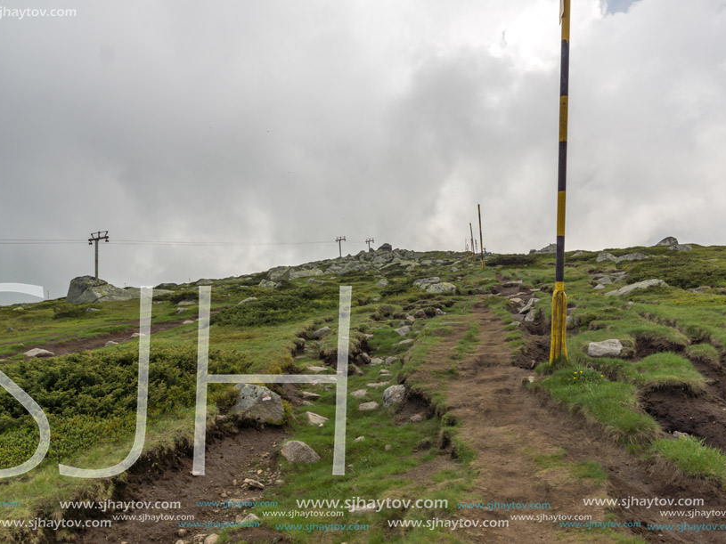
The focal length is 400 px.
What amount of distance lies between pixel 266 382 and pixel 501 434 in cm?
953

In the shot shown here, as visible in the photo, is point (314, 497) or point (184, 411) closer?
point (314, 497)

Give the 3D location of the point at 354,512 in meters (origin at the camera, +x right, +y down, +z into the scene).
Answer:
(-0.17, 4.96, 8.23)

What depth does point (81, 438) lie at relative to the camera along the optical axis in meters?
10.0

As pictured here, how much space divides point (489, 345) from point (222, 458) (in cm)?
1365

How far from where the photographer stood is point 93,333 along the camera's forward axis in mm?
34209

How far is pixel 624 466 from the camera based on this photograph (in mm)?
8342

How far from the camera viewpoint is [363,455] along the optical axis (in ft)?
37.6

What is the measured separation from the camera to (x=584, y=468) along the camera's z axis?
8252 mm

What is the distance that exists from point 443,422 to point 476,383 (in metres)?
3.64

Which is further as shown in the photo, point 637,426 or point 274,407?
point 274,407

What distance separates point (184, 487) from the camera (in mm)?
9770

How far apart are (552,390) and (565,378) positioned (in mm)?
754

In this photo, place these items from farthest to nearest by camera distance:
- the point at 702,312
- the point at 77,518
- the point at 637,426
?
the point at 702,312 > the point at 637,426 > the point at 77,518

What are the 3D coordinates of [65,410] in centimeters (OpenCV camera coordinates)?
(-834, 388, 1099)

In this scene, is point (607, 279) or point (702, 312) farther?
point (607, 279)

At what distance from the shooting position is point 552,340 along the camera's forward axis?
45.7 feet

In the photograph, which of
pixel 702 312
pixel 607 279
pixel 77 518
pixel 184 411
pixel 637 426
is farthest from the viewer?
pixel 607 279

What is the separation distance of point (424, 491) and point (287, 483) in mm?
3926

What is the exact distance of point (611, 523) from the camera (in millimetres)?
6401

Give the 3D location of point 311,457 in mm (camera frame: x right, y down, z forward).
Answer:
(-1503, 5362, 11502)

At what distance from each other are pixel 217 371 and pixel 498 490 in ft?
37.2

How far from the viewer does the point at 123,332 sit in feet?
115
